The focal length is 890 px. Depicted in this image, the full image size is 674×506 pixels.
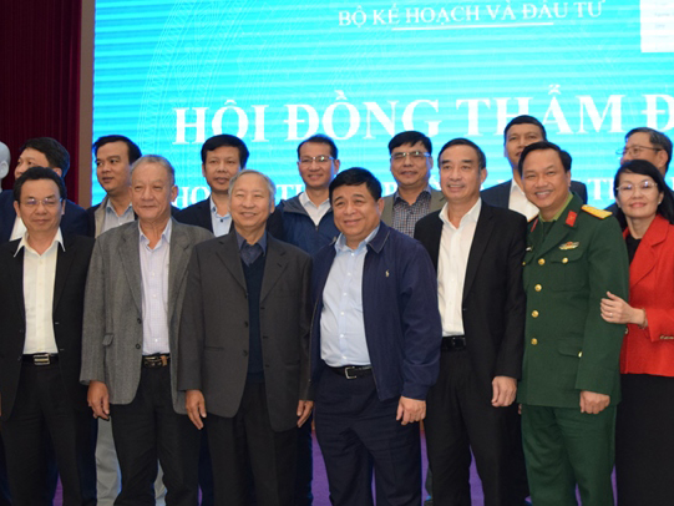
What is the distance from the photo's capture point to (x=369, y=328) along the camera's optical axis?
3072mm

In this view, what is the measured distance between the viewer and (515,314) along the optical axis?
3037 millimetres

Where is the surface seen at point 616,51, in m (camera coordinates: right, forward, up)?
(1.76, 5.53, 1.27)

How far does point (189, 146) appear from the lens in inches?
239

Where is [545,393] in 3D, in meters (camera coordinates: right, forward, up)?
(0.69, 2.90, -0.47)

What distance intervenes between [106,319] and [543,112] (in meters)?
3.32

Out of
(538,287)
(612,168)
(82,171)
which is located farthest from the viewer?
(82,171)

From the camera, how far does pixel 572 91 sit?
18.3 ft

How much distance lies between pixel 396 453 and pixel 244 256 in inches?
35.5

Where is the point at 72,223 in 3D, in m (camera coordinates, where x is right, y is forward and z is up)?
(-1.13, 3.91, 0.12)

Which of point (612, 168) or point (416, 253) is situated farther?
point (612, 168)

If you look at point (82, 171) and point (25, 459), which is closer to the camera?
point (25, 459)

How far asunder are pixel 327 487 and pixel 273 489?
50.9 inches

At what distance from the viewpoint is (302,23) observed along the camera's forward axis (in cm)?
599

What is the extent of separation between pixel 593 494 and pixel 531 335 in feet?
1.85

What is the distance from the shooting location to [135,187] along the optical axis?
338 centimetres

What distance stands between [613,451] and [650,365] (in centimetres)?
34

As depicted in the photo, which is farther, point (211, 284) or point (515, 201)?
point (515, 201)

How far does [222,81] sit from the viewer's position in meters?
6.09

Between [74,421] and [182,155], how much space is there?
9.79 feet

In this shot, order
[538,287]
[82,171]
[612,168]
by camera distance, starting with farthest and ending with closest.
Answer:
[82,171] → [612,168] → [538,287]

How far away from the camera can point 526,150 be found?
3.09m

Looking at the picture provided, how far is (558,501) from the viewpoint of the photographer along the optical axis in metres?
2.98
